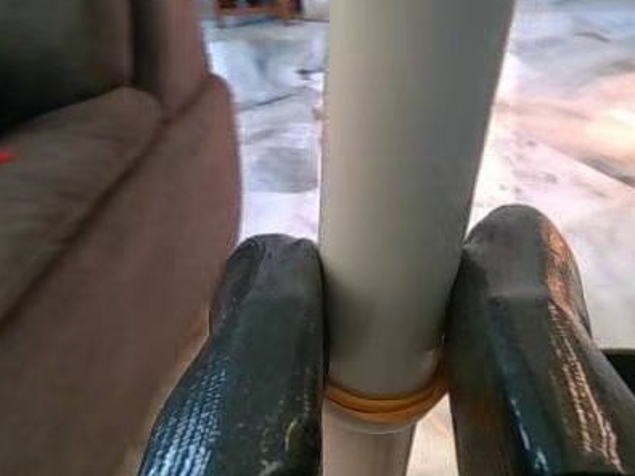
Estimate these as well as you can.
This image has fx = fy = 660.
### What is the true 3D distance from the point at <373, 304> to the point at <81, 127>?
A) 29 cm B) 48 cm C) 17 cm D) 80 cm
D

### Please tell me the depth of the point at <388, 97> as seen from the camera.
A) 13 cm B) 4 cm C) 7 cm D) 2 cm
C

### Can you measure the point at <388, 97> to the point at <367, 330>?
3 cm

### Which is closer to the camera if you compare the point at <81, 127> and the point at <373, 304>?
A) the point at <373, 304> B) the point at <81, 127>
A

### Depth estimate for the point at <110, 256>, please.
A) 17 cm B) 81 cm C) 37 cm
B

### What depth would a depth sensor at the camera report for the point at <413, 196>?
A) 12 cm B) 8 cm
B

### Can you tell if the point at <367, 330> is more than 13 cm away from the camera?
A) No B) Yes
A

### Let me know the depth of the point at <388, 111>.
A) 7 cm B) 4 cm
A

